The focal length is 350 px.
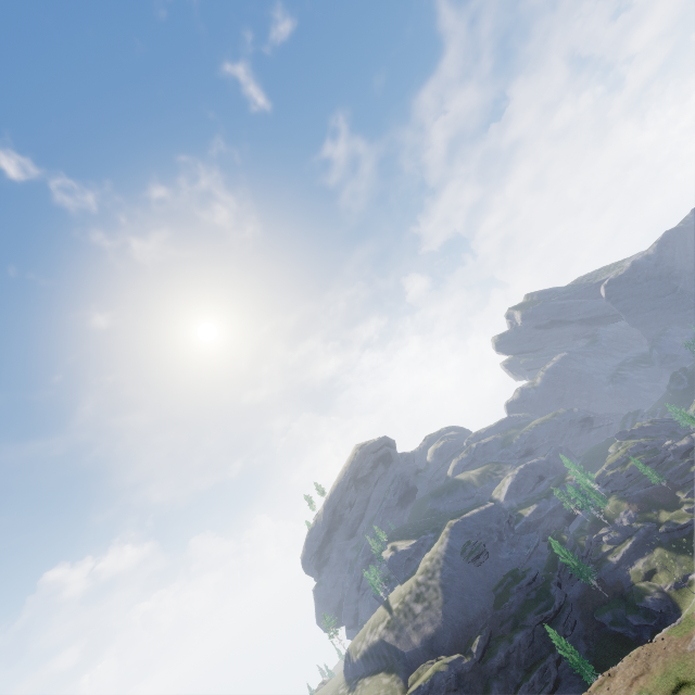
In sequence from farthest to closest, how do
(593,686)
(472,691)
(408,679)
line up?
(408,679) > (472,691) > (593,686)

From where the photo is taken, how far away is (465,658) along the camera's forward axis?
7419cm

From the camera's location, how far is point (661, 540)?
79.8 metres

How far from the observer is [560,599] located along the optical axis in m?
78.0

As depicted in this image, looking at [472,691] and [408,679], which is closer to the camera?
[472,691]

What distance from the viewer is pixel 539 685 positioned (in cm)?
6900

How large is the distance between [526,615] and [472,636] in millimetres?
13014

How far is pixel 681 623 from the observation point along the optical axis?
3794 centimetres

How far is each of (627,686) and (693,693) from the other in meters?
6.87

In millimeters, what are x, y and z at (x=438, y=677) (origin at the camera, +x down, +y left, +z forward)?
(66391, -18266, 70000)

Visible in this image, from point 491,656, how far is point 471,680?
20.0 feet

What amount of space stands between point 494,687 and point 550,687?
10.5 m

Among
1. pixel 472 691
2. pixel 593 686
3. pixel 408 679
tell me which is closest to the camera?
pixel 593 686

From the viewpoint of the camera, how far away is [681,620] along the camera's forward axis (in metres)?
38.2

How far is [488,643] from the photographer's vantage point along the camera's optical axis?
77250mm

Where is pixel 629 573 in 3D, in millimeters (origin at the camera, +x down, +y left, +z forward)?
(52084, -64824, 79938)

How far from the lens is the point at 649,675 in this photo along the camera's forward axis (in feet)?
117

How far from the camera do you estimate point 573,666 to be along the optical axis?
2581 inches

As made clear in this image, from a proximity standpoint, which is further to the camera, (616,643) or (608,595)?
(608,595)

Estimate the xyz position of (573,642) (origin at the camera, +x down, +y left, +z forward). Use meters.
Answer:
(65.81, -50.54, 77.56)

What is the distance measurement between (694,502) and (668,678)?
64.7 meters

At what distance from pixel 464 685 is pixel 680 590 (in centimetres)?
4782

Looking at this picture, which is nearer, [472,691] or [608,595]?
[472,691]
